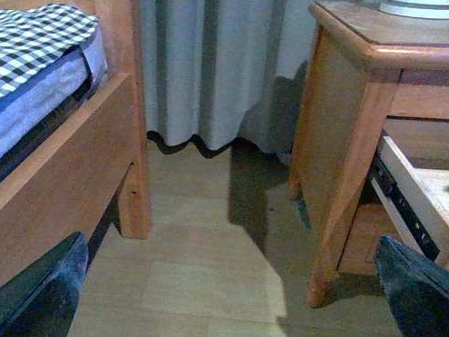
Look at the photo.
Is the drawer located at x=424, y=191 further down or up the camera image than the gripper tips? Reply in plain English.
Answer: In the camera image, the drawer located at x=424, y=191 appears further up.
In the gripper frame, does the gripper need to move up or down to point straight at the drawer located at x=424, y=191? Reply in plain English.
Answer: To aim directly at the drawer located at x=424, y=191, the end effector must shift, in its own frame, down.
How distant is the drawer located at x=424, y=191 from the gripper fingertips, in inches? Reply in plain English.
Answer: The distance from the fingertips to the drawer located at x=424, y=191 is 13.6 inches.
